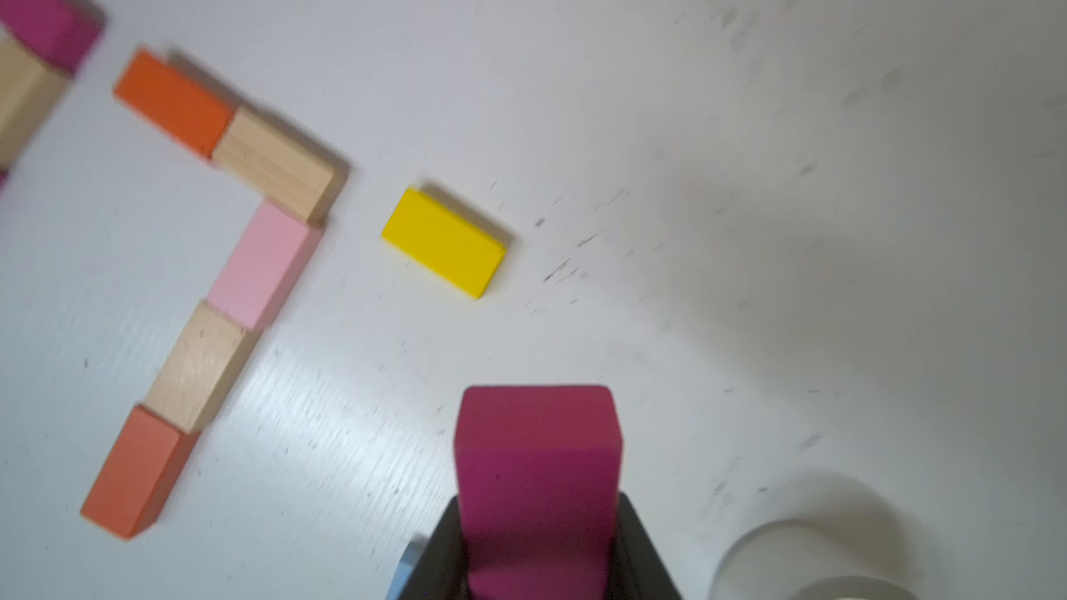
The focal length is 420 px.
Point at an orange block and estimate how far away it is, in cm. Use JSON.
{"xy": [151, 451], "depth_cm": 21.5}
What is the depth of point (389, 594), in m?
0.22
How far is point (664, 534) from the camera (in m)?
0.23
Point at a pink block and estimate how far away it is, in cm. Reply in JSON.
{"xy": [540, 443], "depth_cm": 7.7}
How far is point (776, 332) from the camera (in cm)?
23.4
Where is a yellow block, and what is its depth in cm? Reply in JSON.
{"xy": [428, 231], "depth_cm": 21.8}
